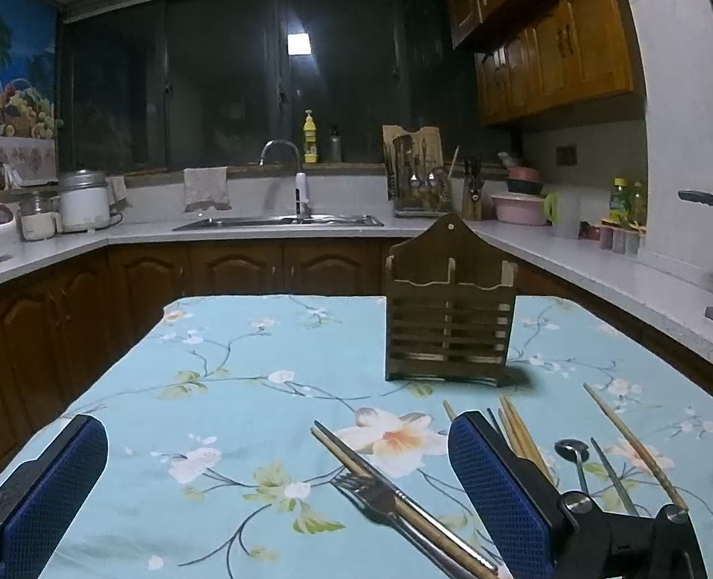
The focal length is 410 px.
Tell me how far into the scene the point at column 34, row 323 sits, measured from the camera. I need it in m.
0.963 metres.
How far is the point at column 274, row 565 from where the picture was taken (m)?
0.209 metres.
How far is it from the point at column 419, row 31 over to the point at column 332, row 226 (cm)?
133.5 centimetres.
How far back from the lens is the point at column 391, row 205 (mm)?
1979 millimetres.
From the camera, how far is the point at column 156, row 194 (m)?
1.898 metres.
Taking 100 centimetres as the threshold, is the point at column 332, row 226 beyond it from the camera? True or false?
True.
